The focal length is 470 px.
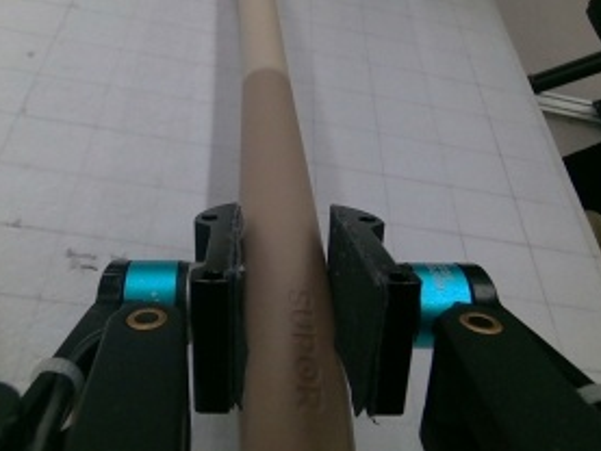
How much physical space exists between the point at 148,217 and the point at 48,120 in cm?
4.7

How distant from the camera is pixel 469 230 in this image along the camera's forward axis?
0.158 meters

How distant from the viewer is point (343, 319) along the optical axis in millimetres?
81

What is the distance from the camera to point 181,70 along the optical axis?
0.164 meters

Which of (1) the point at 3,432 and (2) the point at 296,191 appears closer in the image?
(1) the point at 3,432

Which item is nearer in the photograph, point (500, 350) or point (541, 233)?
point (500, 350)

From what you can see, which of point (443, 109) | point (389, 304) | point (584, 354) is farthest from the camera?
point (443, 109)

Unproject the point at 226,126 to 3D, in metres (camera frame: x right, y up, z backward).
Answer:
(-0.025, 0.033, -0.155)

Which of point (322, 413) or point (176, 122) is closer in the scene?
point (322, 413)

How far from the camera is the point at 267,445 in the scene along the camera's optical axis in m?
0.070

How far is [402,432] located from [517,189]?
0.101m

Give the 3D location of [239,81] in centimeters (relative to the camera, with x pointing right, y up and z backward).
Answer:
(-2.2, 5.2, -16.9)

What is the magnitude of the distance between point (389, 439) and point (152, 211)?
0.083 metres

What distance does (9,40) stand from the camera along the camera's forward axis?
150 mm

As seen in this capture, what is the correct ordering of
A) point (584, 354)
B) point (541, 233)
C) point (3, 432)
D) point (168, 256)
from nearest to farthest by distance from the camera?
point (3, 432) → point (168, 256) → point (584, 354) → point (541, 233)

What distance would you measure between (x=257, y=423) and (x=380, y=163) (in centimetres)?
11.1

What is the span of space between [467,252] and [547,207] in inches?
1.70

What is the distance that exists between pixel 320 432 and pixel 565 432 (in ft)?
0.107

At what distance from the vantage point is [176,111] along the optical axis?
0.152 m

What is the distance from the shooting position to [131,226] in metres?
0.124

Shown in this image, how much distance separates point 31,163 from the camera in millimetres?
125

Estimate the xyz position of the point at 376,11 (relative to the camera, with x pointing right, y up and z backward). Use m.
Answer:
(0.034, 0.098, -0.221)

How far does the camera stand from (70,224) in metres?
0.119
